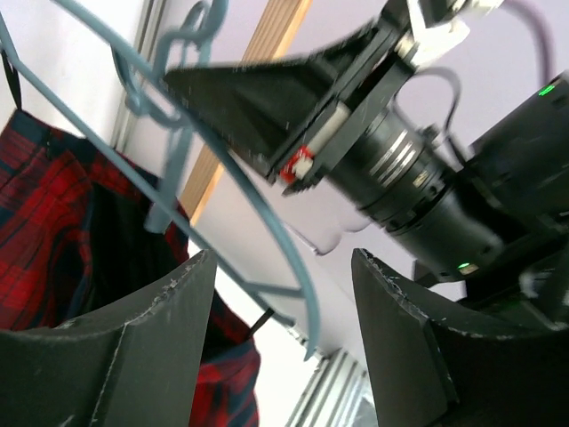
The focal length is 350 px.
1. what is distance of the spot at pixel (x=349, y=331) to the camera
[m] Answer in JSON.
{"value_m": 0.780}
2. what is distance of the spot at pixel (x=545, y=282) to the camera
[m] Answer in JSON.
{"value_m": 0.192}
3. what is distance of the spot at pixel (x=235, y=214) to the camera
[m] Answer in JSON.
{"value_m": 0.808}
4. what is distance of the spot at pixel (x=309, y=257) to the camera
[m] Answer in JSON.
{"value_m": 0.754}
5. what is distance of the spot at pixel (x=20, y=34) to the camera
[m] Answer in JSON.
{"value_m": 0.515}
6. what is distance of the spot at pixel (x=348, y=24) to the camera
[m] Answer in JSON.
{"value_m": 0.546}
